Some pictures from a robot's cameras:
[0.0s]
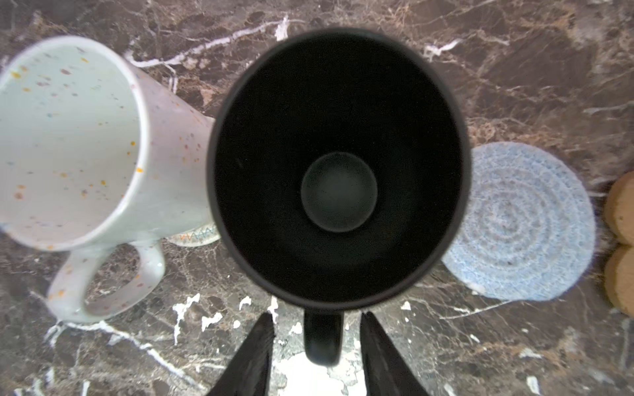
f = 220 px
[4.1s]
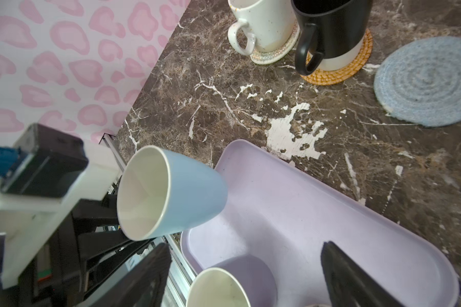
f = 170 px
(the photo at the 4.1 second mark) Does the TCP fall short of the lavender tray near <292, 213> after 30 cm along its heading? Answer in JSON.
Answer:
{"answer": false}
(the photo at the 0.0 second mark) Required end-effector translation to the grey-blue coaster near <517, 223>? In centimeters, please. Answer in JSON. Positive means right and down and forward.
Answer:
{"right_cm": 14.5, "down_cm": -0.2, "forward_cm": 6.9}
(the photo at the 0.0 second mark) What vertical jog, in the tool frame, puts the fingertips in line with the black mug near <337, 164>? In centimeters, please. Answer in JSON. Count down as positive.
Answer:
{"down_cm": -3.4}
